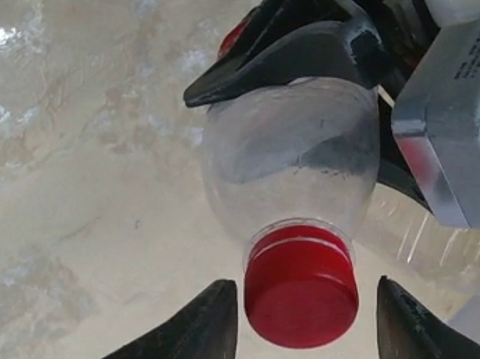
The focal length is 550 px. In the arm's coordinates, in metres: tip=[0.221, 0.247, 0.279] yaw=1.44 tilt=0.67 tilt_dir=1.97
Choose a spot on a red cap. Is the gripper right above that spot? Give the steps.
Red cap: pixel (301, 290)
Going straight down, the gripper lands at: (305, 291)
Offset right in the picture: about -0.002 m
Offset up in the picture: about 0.003 m
Picture right, in the arm's axes = (cos(yaw), sin(yaw)) = (cos(1.44), sin(1.44)) = (0.130, 0.991)
Picture up, in the arm's axes = (-sin(yaw), cos(yaw)) = (-0.991, 0.130)
Move = offset right * picture right + offset up * picture up = -0.002 * (0.130, 0.991) + 0.003 * (-0.991, 0.130) = (-0.003, -0.002) m
Goal = tip + move = (0.221, 0.247) + (-0.003, -0.002) = (0.218, 0.245) m
Distance to move = sqrt((-0.003)^2 + (-0.002)^2) = 0.004 m
Lined up (within 0.02 m)? 0.004 < 0.02, so yes
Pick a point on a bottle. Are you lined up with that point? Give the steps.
Bottle: pixel (288, 153)
Going straight down, the gripper lands at: (305, 291)
Offset right in the picture: about 0.022 m (measured parallel to the ground, though from here the point appears left of the landing spot)
Offset up in the picture: about 0.020 m
Picture right, in the arm's axes = (cos(yaw), sin(yaw)) = (cos(1.44), sin(1.44)) = (0.130, 0.991)
Picture up, in the arm's axes = (-sin(yaw), cos(yaw)) = (-0.991, 0.130)
Move = offset right * picture right + offset up * picture up = 0.022 * (0.130, 0.991) + 0.020 * (-0.991, 0.130) = (-0.017, 0.024) m
Goal = tip + move = (0.221, 0.247) + (-0.017, 0.024) = (0.204, 0.271) m
Distance to move = sqrt((-0.017)^2 + 0.024^2) = 0.029 m
Lined up (within 0.02 m)? 0.029 >= 0.02, so no
